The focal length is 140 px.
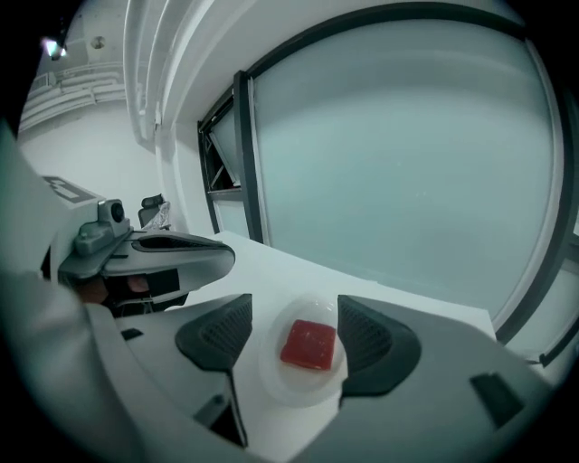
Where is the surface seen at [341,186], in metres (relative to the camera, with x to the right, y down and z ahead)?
(0.225, -0.189, 0.581)

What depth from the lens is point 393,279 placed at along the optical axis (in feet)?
1.80

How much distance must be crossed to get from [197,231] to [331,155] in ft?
5.44

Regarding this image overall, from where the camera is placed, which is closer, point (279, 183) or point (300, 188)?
point (300, 188)

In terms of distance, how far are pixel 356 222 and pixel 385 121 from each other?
43.4 centimetres

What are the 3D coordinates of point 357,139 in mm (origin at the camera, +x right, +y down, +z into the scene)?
(268, -359, 465)

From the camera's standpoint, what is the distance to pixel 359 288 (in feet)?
0.83

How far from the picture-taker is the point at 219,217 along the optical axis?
1.58m

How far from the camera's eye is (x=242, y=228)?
4.146 feet

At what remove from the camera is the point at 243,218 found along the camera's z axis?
1.19 metres

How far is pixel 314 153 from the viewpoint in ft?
1.99

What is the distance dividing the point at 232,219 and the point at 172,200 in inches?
46.45

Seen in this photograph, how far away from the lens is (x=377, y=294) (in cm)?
23.1

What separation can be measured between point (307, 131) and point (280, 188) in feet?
1.17

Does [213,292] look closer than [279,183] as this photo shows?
Yes

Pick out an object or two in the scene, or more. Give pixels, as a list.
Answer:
- plate (270, 374)

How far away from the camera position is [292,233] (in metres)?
0.88

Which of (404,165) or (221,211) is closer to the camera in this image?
(404,165)
